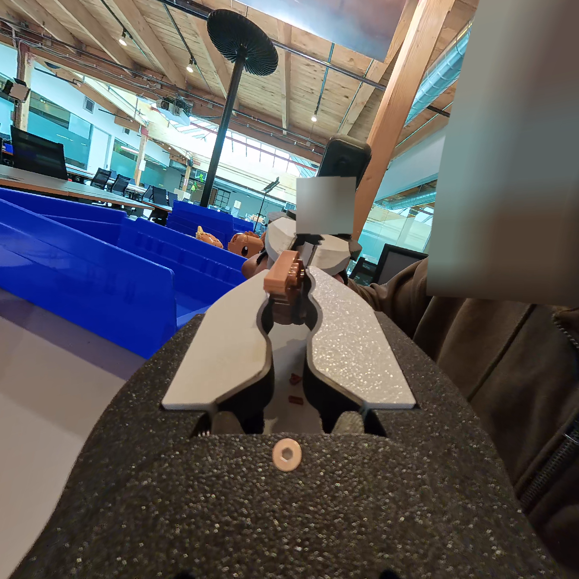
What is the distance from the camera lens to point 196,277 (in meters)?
0.435

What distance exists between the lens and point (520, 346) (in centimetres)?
22.2

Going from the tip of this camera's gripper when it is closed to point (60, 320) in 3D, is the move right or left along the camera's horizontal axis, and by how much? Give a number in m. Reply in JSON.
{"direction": "left", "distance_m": 0.243}

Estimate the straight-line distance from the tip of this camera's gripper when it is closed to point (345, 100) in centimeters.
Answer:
523.3

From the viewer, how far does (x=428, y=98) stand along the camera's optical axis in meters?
2.301

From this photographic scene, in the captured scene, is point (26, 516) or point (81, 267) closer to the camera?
point (26, 516)

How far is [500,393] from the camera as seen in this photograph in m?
0.225

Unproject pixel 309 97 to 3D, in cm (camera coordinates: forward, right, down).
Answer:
(443.1, 36.0, -349.6)

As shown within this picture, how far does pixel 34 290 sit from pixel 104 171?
18.456ft

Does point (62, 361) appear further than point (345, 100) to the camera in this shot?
No

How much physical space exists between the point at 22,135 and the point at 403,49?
3.259 metres

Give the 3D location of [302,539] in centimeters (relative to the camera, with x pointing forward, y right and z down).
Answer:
(4.0, 0.2, 4.1)

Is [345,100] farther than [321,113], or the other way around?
[321,113]

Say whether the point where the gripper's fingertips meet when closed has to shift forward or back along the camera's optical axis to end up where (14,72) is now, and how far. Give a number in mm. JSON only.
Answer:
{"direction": "forward", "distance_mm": 4754}

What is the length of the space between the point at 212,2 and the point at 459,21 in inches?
110.23

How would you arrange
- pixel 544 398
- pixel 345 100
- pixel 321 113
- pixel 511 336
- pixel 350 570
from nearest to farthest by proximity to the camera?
1. pixel 350 570
2. pixel 544 398
3. pixel 511 336
4. pixel 345 100
5. pixel 321 113

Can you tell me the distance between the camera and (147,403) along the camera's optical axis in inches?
2.49

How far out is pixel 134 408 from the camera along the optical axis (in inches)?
2.45

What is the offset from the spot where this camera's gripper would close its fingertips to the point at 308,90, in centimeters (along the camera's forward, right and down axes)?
(409.5, 33.0, -347.2)

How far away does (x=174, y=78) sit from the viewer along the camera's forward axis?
491.0 centimetres

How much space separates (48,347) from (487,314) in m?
0.438

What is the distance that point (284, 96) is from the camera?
4.177 m

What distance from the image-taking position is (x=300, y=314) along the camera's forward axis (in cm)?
16.3

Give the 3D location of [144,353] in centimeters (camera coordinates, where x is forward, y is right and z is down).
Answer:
(24.3, -14.5, 6.4)

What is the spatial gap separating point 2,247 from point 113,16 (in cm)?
622.7

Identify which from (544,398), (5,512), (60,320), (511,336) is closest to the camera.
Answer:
(5,512)

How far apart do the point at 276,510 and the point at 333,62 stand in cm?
469.9
